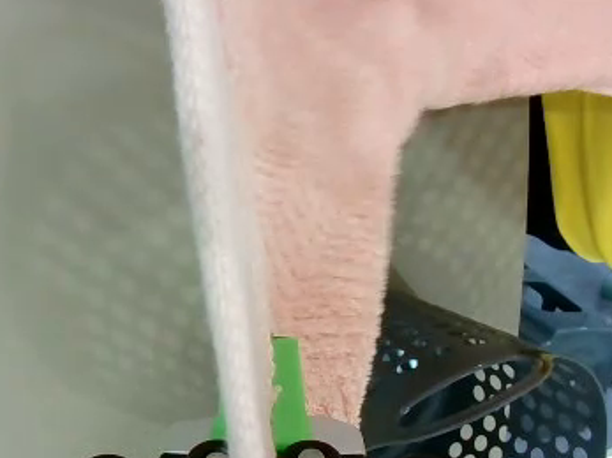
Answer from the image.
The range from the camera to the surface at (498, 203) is 569 mm.
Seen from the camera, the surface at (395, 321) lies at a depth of 451 mm.
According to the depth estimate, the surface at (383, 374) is 368 mm from the camera.
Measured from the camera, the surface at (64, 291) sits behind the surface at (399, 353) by 69 mm.
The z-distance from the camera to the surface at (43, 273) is 450 mm.
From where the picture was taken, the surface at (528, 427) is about 489 mm away.
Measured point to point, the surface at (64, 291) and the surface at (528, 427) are 385 mm apart.
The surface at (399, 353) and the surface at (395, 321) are 63 mm apart.
